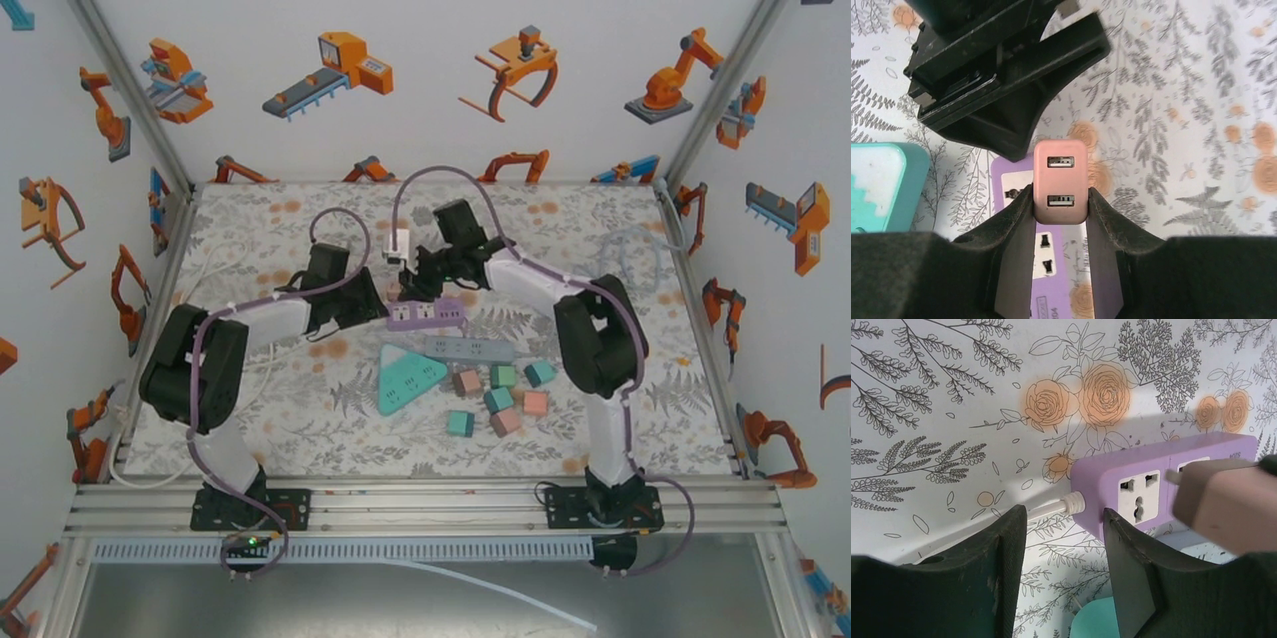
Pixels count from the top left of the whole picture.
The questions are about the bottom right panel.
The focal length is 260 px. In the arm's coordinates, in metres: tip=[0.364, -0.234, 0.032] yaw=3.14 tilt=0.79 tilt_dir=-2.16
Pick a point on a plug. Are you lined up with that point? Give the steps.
Plug: at (1224, 502)
Where the gripper would land if lowered straight down: (1053, 505)
Gap right in the picture ≈ 0.021 m
Gap up in the picture ≈ 0.025 m
Picture right, in the arm's axes = (cos(yaw), sin(yaw)) = (cos(3.14), sin(3.14)) = (-1.000, 0.002)
Picture up, in the arm's axes = (-sin(yaw), cos(yaw)) = (-0.002, -1.000)
Move = gap right · picture right + gap up · picture up = 0.021 · (-1.000, 0.002) + 0.025 · (-0.002, -1.000) = (-0.021, -0.025) m
Goal = tip + move = (0.364, -0.234) + (-0.021, -0.025) = (0.343, -0.259) m
Distance to move = √((-0.021)² + (-0.025)²) = 0.033 m
Lined up (within 0.02 m)? 0.033 ≥ 0.02, so no
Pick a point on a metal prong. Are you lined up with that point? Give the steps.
Metal prong: at (1172, 476)
Where the gripper would land if lowered straight down: (1053, 505)
Gap right in the picture ≈ 0.066 m
Gap up in the picture ≈ 0.017 m
Picture right, in the arm's axes = (cos(yaw), sin(yaw)) = (cos(3.14), sin(3.14)) = (-1.000, 0.002)
Picture up, in the arm's axes = (-sin(yaw), cos(yaw)) = (-0.002, -1.000)
Move = gap right · picture right + gap up · picture up = 0.066 · (-1.000, 0.002) + 0.017 · (-0.002, -1.000) = (-0.066, -0.017) m
Goal = tip + move = (0.364, -0.234) + (-0.066, -0.017) = (0.298, -0.251) m
Distance to move = √((-0.066)² + (-0.017)²) = 0.068 m
Lined up (within 0.02 m)? 0.068 ≥ 0.02, so no
